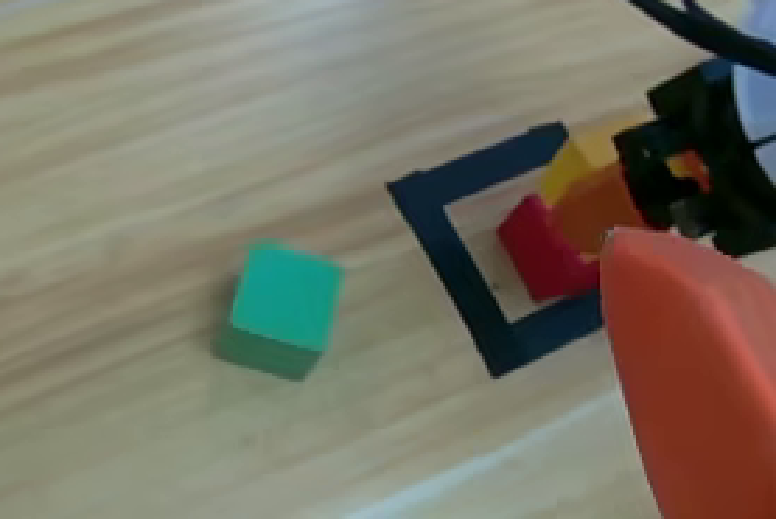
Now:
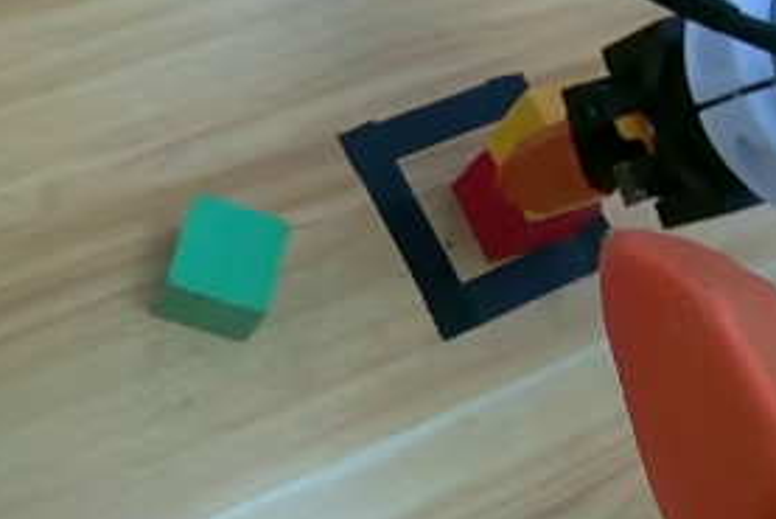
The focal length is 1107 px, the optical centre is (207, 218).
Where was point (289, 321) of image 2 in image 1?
[345, 361]
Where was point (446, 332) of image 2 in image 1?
[495, 370]
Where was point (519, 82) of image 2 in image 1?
[560, 130]
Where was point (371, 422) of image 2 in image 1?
[425, 457]
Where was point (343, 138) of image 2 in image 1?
[391, 187]
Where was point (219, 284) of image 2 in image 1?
[278, 326]
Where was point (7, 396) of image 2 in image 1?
[78, 436]
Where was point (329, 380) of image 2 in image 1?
[383, 417]
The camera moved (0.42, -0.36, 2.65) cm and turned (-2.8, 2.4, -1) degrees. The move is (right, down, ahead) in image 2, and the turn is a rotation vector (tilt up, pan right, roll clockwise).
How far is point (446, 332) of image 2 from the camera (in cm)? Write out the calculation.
In image 1: (495, 370)
Lens distortion: small
With the camera's turn undone = (495, 370) rotated by (2.8, -2.4, 1) degrees = (442, 318)
Parallax in y = 318 − 332 = -14 px
Pixels from centre = 318 − 218 = 100 px
Depth = (focal length × move down − pixels from centre × move ahead) ÷ parallax = (1107 × (-0.36) − 100 × 2.65) ÷ (-14) = (-398.52 − 265) ÷ (-14) = -663.52 ÷ (-14) = 47.4 cm
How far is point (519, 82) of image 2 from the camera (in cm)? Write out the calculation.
In image 1: (560, 130)
Lens distortion: small
With the camera's turn undone = (560, 130) rotated by (2.8, -2.4, 1) degrees = (513, 82)
Parallax in x = 513 − 519 = -6 px, too small to triangulate
Depth by eye ≈ 52.7 cm
